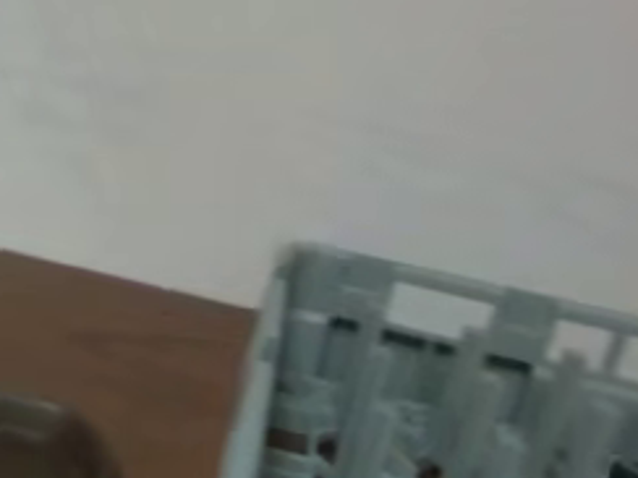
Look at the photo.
Which has more distance from the camera: the point at (132, 322) or the point at (71, 429)?
a: the point at (132, 322)
b: the point at (71, 429)
a: the point at (132, 322)
Say the depth of the point at (581, 53).
a: 0.189 m
b: 0.592 m
c: 0.334 m
b: 0.592 m
I'd like the distance from the camera to the point at (181, 3).
a: 0.578 m
b: 0.332 m
c: 0.191 m
a: 0.578 m
What is the Euclidean distance between the point at (186, 299) and the point at (137, 32)?
a: 0.381 m
b: 0.201 m
c: 0.106 m
d: 0.056 m
b: 0.201 m
Tell me the distance from the viewpoint to the point at (137, 32).
a: 0.949 m
b: 0.584 m
b: 0.584 m
